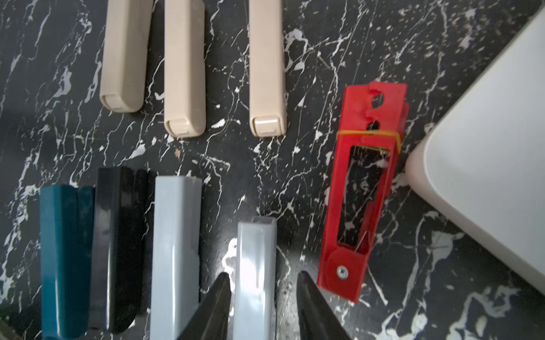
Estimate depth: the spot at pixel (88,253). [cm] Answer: roughly 20.4 cm
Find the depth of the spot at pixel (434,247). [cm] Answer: roughly 13.6 cm
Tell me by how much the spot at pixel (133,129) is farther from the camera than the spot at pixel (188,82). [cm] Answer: roughly 4.7 cm
